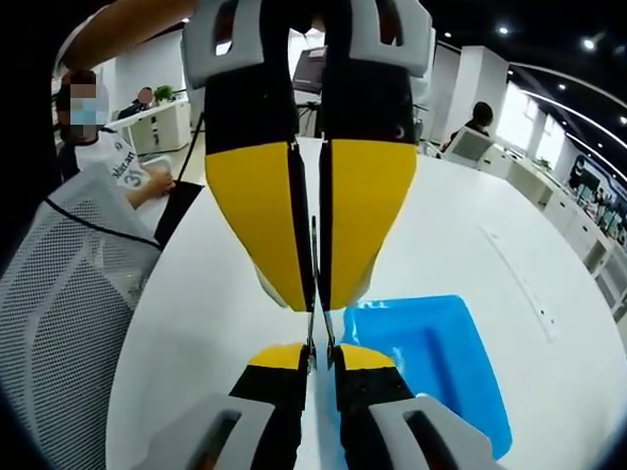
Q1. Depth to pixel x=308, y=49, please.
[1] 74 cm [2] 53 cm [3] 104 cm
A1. 1

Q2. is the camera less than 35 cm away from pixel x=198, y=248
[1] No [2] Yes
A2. 2

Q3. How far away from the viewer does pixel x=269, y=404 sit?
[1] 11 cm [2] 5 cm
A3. 2

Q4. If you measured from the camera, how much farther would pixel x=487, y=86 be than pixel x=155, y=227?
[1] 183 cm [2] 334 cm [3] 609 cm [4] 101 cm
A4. 1

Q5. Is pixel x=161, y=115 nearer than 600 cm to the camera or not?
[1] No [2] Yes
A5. 2

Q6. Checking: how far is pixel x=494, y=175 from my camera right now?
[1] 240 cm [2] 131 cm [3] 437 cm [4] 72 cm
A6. 1

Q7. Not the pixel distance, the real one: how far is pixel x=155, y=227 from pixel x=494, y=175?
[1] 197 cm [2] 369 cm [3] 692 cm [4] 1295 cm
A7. 2

